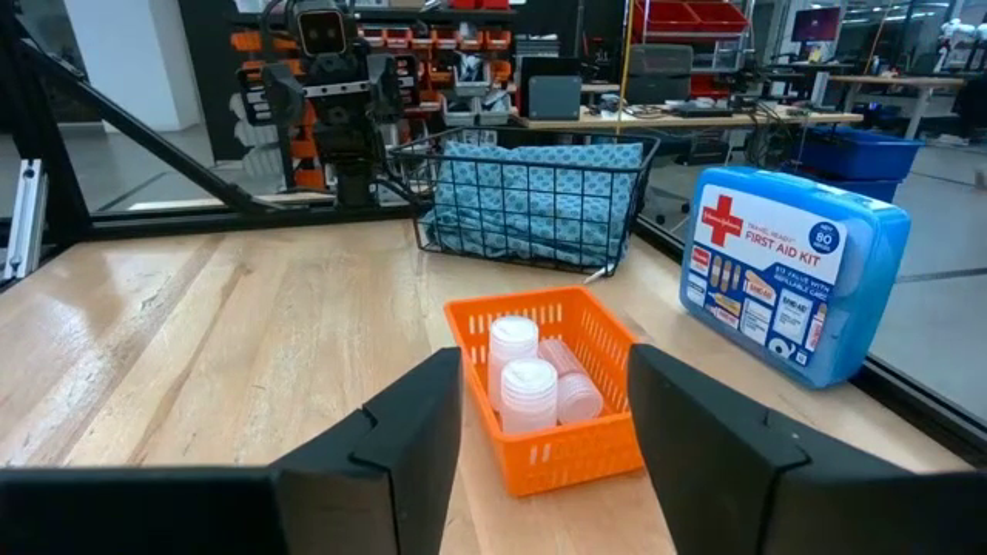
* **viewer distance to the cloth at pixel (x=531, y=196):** 21 inches
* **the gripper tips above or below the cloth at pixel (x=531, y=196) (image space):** below
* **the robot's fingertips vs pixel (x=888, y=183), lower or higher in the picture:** lower
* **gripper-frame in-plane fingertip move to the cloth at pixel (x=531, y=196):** right 1 inch, down 2 inches
